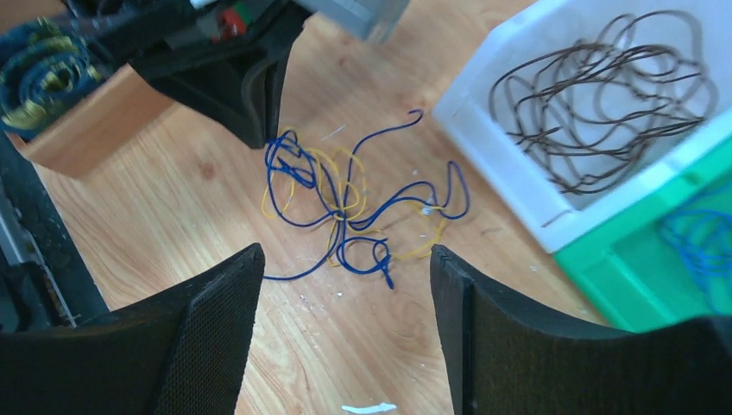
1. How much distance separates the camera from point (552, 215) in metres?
roughly 0.216m
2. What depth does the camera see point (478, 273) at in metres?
roughly 0.112m
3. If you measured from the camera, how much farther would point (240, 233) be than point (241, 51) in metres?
roughly 0.133m
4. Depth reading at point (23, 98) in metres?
roughly 0.278m
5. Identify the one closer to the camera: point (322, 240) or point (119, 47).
point (119, 47)
